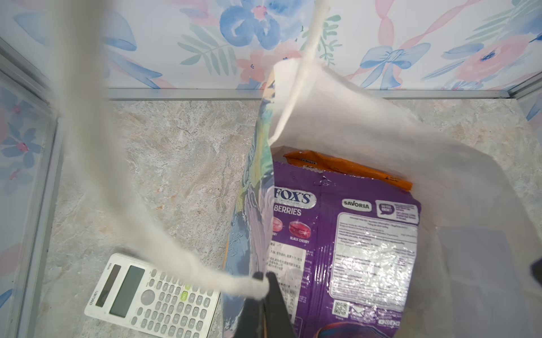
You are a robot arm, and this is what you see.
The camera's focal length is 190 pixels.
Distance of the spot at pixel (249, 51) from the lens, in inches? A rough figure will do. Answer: It's 14 inches away.
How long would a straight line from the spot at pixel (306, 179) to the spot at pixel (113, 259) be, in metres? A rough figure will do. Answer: Best guess: 0.30 metres.
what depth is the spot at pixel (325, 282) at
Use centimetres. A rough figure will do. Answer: 15 centimetres.
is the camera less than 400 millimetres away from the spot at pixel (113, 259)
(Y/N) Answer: Y.
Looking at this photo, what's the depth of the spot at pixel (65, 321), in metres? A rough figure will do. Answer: Estimated at 0.26 metres.
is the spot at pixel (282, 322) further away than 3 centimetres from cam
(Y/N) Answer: Y.
